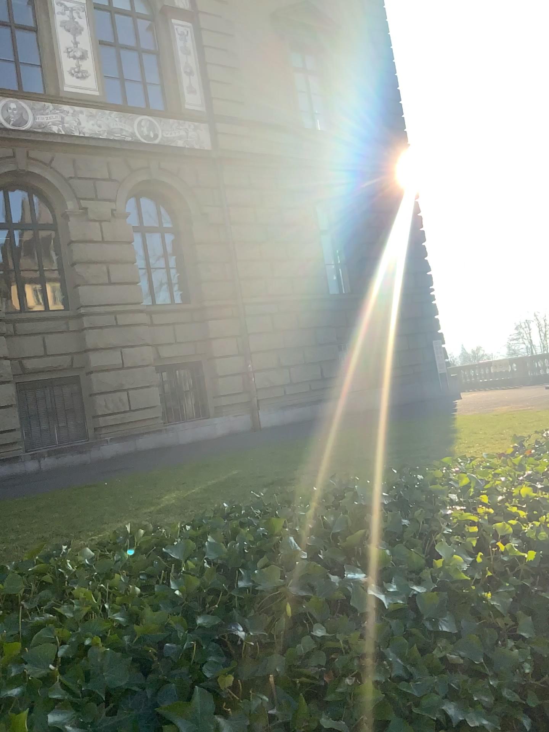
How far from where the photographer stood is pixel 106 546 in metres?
1.40

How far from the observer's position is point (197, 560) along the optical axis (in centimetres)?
118

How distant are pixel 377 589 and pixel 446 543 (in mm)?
253

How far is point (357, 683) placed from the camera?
89 cm

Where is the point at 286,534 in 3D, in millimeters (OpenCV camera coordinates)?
(27, 367, 1266)

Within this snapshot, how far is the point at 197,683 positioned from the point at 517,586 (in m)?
0.64

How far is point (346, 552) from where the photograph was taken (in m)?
1.25

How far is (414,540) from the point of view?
127cm

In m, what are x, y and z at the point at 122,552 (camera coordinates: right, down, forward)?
(-0.33, 0.42, 1.33)

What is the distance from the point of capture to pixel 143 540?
147 cm

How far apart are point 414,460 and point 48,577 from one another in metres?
1.10

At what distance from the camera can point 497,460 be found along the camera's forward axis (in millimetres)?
1840

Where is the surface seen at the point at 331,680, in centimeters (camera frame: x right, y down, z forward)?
(9, 47, 89)

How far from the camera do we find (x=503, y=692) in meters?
0.96

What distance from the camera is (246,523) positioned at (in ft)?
4.68

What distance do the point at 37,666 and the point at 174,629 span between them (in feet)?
0.69
